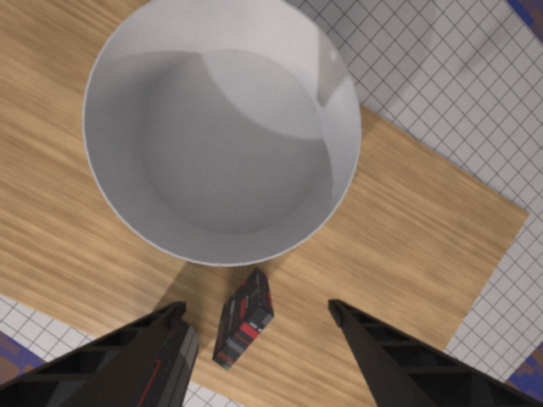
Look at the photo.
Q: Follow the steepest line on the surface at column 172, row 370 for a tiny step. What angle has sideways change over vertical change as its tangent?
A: 0 degrees.
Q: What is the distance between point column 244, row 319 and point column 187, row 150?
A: 16.0 centimeters.
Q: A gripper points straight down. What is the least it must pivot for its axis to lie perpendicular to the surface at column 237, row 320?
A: 90 degrees.
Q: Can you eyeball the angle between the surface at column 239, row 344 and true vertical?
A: 90 degrees.
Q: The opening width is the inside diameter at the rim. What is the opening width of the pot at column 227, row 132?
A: 19.0 centimeters.
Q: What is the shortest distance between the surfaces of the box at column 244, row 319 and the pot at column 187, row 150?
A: 3.0 centimeters.
